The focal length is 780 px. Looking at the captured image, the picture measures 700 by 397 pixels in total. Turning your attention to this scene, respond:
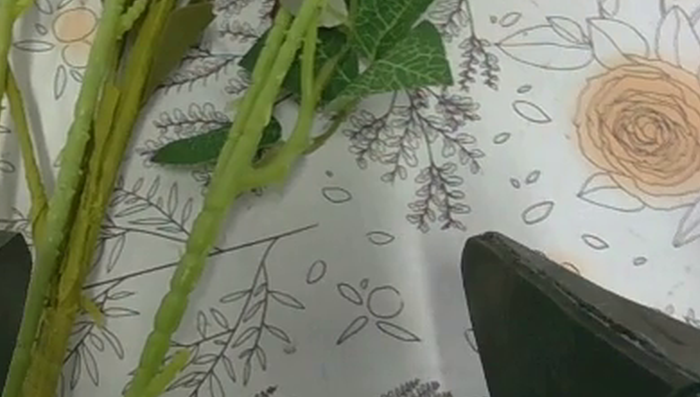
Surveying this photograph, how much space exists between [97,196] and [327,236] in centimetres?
5.7

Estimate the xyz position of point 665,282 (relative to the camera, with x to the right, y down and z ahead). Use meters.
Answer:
(0.074, 0.020, 0.197)

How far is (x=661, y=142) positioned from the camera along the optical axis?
0.690 feet

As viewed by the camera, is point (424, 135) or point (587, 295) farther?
point (424, 135)

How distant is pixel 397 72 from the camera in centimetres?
18.6

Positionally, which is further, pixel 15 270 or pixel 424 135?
pixel 424 135

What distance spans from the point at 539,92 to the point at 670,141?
35 mm

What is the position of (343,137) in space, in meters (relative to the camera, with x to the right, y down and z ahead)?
(-0.002, -0.016, 0.203)

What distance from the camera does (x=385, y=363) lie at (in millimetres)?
184

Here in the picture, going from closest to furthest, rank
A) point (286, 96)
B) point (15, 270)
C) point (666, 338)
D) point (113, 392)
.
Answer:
point (666, 338), point (15, 270), point (113, 392), point (286, 96)

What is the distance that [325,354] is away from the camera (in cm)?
18.3

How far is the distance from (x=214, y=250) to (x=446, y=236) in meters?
0.057

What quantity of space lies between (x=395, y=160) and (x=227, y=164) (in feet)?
0.155

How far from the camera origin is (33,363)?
0.162 meters

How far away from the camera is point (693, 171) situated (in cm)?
20.8

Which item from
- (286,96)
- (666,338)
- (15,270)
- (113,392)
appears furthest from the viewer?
(286,96)

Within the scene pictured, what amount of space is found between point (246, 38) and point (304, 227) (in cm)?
5.6

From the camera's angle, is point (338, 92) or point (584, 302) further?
point (338, 92)

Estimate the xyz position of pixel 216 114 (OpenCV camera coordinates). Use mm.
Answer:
(-36, -22, 202)

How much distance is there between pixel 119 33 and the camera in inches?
7.38

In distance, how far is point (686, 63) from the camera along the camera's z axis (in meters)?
0.220

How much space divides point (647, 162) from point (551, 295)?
0.352ft

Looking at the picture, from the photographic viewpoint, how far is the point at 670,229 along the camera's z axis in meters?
0.202
